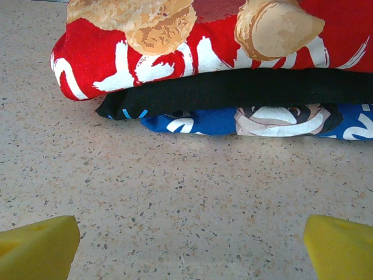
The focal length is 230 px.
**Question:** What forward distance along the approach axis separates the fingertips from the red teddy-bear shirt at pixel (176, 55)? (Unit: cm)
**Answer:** Roughly 10.1cm ahead of the tips.

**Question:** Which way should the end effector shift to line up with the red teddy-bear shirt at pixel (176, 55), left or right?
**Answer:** I'm going with left.

